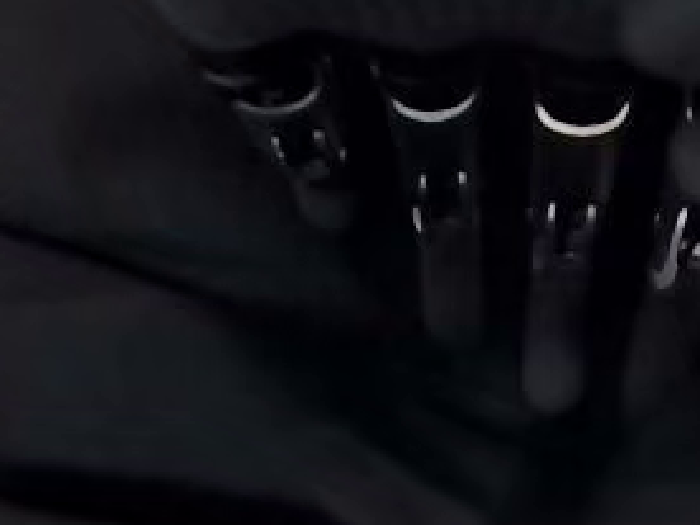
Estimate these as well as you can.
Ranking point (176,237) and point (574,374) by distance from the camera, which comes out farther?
Point (176,237), it's more distant.

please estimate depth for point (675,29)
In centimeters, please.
The camera is 6.6 centimetres from point (675,29).

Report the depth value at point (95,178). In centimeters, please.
Its depth is about 13.6 centimetres.

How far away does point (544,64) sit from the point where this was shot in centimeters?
Maybe 8.6 centimetres.

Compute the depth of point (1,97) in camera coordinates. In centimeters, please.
The depth is 14.3 centimetres.

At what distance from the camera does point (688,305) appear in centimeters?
Depth: 9.7 centimetres.

